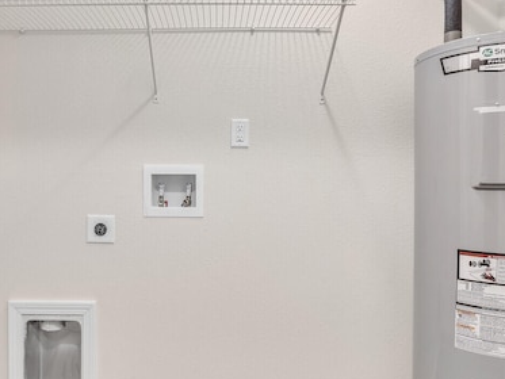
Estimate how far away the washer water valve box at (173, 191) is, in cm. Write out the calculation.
Edge pixels: (142, 190), (203, 190)
True size: about 25.1 cm
Apparent size = 203 - 142 = 61 px
Focal length: about 390 px
Distance = focal length * true size / apparent size = 390 * 25.1 / 61 = 160.5 cm
